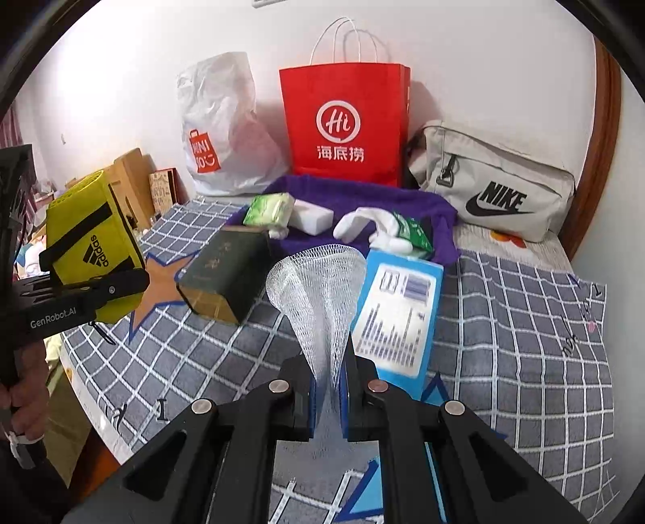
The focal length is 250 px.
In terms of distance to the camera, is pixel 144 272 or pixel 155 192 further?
pixel 155 192

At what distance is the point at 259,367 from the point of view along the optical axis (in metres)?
0.248

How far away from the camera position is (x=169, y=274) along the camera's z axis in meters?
0.353

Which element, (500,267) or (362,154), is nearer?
(500,267)

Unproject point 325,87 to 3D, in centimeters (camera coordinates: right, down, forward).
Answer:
(-0.4, -33.5, 35.3)

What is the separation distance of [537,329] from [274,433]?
352mm

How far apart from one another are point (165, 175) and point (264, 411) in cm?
97.3

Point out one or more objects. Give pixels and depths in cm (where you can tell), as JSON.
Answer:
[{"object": "red paper bag", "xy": [343, 125], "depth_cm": 39.7}, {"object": "checked blanket", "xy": [524, 343], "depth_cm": 23.0}, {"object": "green tissue pack", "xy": [268, 210], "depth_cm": 36.0}, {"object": "white foam net sleeve", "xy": [319, 290]}, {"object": "white block", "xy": [311, 216], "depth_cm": 37.7}, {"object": "green packet", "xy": [415, 232], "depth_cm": 34.3}]

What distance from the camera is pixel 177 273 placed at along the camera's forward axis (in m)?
0.351

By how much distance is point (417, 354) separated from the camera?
19.0 cm

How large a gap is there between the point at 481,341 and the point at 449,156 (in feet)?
1.062

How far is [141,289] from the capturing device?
0.502ft

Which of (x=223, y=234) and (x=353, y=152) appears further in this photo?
(x=353, y=152)

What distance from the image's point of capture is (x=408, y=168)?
43.5 cm

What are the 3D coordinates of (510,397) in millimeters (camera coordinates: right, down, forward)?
(195, 132, 188)

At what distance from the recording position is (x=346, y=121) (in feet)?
1.276

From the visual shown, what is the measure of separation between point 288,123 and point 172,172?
585mm

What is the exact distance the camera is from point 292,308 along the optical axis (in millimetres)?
114
